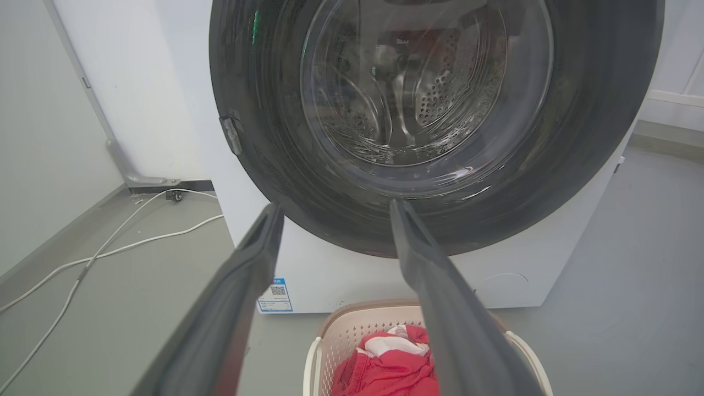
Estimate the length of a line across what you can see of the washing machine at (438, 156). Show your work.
Actual size ~ 59.5 cm
Endpoints: (206, 156), (620, 156)
Size in the image = 620 - 206 = 414 px
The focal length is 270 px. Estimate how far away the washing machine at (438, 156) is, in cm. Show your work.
Depth = focal length * actual size / size in the image = 270 * 59.5 / 414 = 38.8 cm
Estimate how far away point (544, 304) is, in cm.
60.0
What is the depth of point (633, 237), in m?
0.748
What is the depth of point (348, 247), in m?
0.419
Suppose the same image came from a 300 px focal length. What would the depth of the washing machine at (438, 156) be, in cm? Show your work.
Depth = focal length * actual size / size in the image = 300 * 59.5 / 414 = 43.1 cm
